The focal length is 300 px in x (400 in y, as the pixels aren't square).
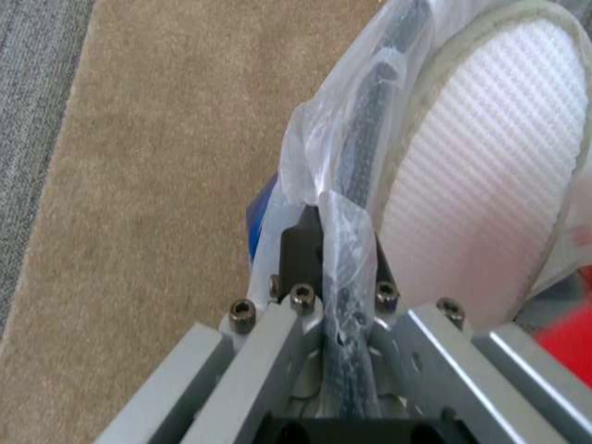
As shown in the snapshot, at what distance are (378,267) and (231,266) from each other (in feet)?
1.140

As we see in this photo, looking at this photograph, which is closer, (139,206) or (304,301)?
(304,301)

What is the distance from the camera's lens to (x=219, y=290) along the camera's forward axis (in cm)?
42.0

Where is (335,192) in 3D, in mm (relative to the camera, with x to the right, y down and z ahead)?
(15, -8, 106)

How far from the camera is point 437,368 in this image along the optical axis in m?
0.073

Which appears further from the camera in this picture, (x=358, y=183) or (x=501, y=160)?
(x=501, y=160)

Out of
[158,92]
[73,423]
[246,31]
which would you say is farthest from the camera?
[246,31]

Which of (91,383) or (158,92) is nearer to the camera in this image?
(91,383)

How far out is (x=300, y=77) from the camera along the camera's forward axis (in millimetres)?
545

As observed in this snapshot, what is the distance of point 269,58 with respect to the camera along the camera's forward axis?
1.810 feet

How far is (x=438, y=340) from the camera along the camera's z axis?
74 mm

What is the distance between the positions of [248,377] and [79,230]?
43.6cm

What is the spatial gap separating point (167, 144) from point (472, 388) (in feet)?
1.560

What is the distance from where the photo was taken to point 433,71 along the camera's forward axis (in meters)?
0.134

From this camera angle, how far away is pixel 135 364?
0.377m

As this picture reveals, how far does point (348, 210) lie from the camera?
0.101 metres

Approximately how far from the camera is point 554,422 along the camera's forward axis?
0.063 m

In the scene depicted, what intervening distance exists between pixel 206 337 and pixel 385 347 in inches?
2.09

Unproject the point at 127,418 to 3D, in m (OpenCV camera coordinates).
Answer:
(-0.034, 0.030, 0.061)

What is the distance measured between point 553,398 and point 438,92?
0.104m

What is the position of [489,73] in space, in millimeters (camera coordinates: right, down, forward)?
(92, -53, 140)

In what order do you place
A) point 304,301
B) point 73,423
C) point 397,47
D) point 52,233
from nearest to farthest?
point 304,301, point 397,47, point 73,423, point 52,233

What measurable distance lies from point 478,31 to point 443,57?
18 mm
